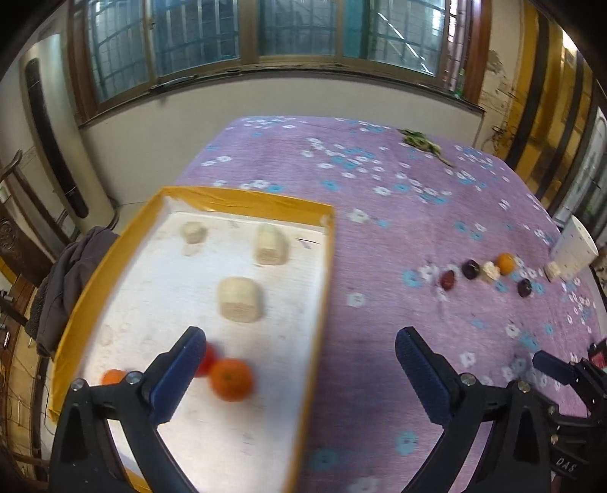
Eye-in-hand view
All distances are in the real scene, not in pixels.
Straight-line distance, the point at x=112, y=353 to the point at x=121, y=239: 12.4 centimetres.
The point at x=133, y=349 sits 17.1 centimetres from the camera.
Of the point at x=112, y=353 and the point at x=151, y=242, the more remote from the camera is the point at x=151, y=242.
The distance between the lens and the point at x=121, y=239 is 20.4 centimetres.
